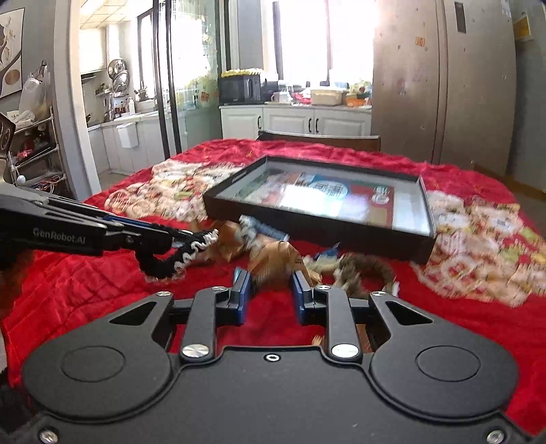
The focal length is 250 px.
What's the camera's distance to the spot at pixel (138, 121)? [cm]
249.2 cm

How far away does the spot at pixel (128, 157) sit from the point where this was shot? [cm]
285.1 cm

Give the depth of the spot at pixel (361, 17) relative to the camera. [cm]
160.5 cm

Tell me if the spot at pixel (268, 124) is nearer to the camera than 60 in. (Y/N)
N

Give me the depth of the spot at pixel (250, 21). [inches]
77.9 in

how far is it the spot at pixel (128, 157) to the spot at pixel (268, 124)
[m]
2.001 m

